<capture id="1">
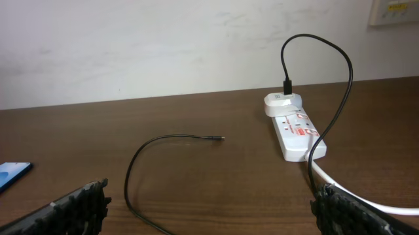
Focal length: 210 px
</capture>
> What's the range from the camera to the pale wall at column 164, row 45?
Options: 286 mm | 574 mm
574 mm
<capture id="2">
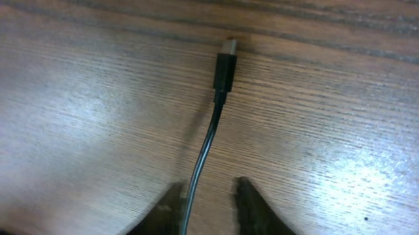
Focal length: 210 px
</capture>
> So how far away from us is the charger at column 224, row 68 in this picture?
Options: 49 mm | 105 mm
105 mm
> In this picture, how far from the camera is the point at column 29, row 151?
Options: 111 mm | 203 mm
203 mm
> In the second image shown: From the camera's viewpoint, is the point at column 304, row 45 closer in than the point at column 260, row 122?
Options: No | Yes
Yes
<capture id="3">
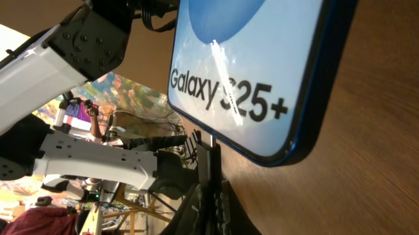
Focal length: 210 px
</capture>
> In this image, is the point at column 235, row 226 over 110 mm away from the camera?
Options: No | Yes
No
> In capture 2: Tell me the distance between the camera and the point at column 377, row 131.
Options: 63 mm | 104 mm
104 mm
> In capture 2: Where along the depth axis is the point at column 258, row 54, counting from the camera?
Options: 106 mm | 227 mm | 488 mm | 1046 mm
106 mm
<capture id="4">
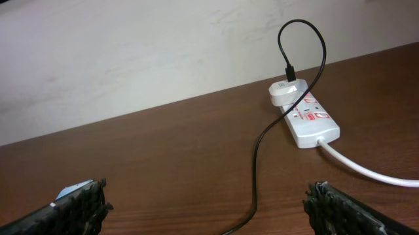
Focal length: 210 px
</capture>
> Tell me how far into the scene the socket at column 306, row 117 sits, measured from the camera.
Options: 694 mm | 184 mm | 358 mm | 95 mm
358 mm
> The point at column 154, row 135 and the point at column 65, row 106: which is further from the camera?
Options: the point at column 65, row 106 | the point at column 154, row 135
the point at column 65, row 106
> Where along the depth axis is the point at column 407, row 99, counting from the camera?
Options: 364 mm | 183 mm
364 mm
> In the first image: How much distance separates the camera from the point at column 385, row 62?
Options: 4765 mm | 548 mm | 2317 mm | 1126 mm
548 mm
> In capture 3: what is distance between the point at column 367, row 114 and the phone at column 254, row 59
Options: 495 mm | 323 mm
323 mm
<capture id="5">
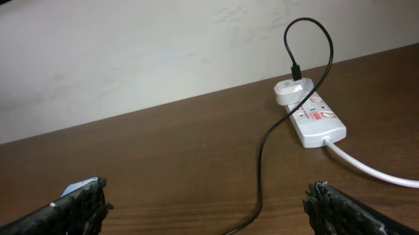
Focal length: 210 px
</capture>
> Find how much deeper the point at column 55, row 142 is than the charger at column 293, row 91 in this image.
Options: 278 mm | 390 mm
278 mm
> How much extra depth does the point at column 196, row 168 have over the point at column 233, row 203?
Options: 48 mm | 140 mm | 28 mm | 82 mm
82 mm
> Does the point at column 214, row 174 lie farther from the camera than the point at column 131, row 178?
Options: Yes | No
No
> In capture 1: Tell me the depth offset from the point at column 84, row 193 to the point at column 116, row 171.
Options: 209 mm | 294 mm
294 mm
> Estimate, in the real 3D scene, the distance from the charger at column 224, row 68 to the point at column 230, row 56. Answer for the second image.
6 mm
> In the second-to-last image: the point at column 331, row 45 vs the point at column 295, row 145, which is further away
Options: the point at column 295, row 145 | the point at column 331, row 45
the point at column 331, row 45
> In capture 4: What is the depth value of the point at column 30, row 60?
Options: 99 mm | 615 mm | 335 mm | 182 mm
615 mm
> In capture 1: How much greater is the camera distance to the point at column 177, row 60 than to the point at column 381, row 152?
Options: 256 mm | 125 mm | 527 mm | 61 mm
256 mm
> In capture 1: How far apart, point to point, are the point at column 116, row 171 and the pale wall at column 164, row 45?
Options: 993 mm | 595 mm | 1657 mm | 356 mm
356 mm
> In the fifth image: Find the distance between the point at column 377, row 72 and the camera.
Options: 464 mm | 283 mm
464 mm
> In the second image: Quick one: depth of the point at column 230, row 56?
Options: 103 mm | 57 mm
103 mm
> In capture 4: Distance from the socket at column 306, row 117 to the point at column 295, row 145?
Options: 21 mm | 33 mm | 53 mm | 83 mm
53 mm
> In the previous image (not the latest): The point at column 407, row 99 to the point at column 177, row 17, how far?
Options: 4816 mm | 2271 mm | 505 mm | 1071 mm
505 mm
